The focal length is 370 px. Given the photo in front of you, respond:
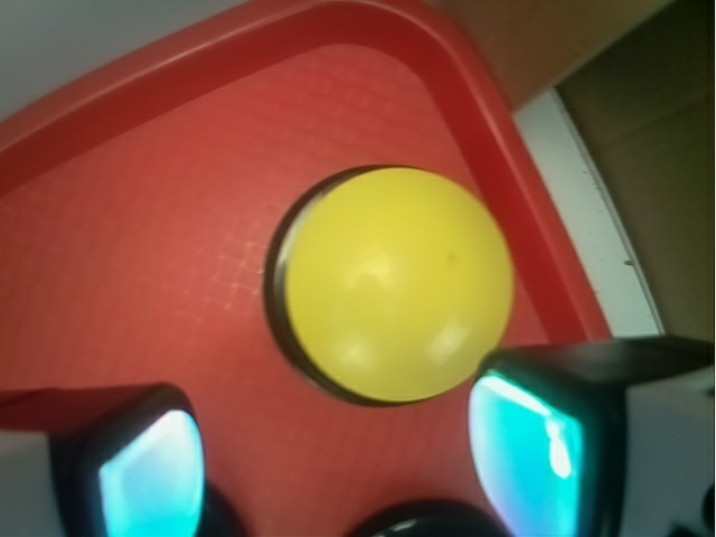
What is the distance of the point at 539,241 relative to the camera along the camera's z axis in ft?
0.446

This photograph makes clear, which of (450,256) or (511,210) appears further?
(511,210)

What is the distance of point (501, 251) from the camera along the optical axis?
11.1 centimetres

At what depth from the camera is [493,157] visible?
137mm

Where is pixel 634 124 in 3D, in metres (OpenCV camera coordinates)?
(0.116, -0.059, 0.135)

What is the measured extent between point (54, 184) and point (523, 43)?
171mm

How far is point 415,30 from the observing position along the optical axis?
0.136 m

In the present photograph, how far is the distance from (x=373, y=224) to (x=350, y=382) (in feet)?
0.149

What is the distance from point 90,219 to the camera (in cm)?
13.0

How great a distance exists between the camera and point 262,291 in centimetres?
13.7

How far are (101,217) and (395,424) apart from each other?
13.4cm

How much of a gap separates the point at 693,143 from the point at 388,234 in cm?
11.8

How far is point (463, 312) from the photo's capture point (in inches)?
4.15

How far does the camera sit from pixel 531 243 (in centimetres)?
13.9

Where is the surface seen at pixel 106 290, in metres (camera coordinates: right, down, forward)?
(-0.084, 0.006, 0.130)

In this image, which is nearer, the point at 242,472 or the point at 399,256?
the point at 399,256

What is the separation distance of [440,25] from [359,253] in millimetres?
98

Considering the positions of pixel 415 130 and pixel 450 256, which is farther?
pixel 415 130

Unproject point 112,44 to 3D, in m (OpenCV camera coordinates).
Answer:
(-0.077, -0.078, 0.116)

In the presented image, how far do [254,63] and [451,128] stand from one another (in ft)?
0.265

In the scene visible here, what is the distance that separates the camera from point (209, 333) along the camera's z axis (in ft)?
0.439
